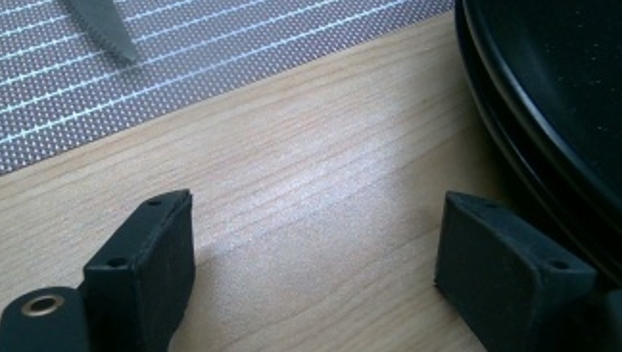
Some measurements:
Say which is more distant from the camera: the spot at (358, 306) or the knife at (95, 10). the knife at (95, 10)
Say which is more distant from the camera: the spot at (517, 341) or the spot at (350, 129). the spot at (350, 129)
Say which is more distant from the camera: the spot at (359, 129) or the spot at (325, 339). the spot at (359, 129)
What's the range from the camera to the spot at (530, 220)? 104 millimeters
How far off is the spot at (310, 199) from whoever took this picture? 117 millimeters
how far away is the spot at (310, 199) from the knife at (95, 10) 107 millimeters
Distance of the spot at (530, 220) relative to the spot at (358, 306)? 47 millimeters
